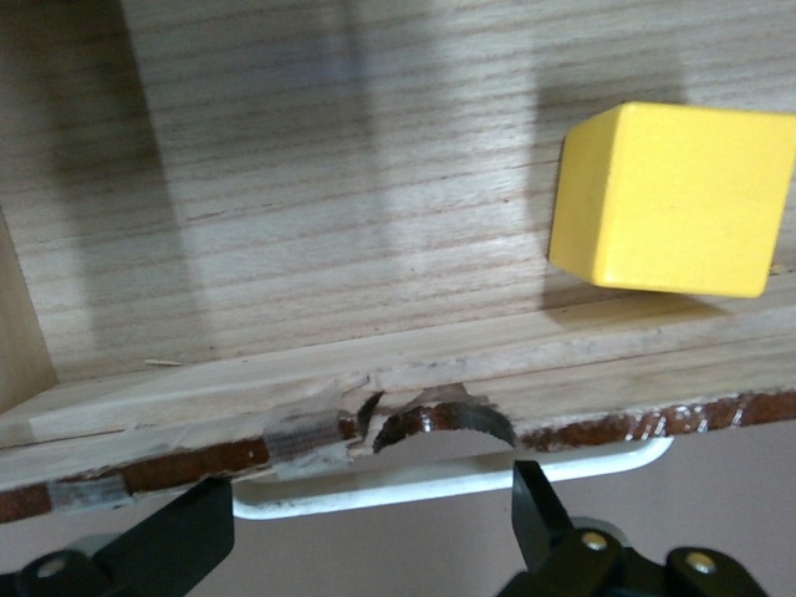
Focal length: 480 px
[request] Along the gripper frame's vertical axis, how far is the yellow block at <673, 192> from where the gripper points (cm)?
[reply] Up by 9.5 cm
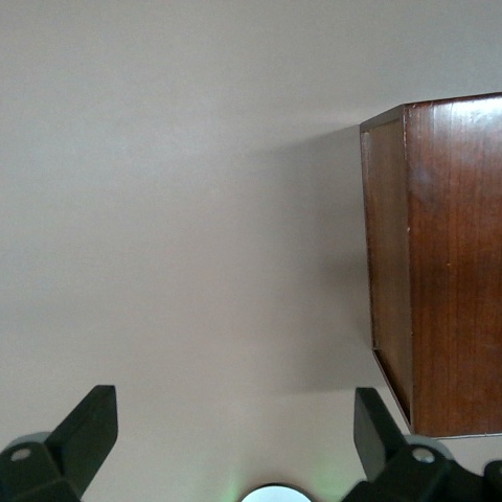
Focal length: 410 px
[request] Along the gripper frame's vertical axis, how far is the wooden box at <477, 180> from where the gripper points (cm)?
[reply] Up by 11.3 cm
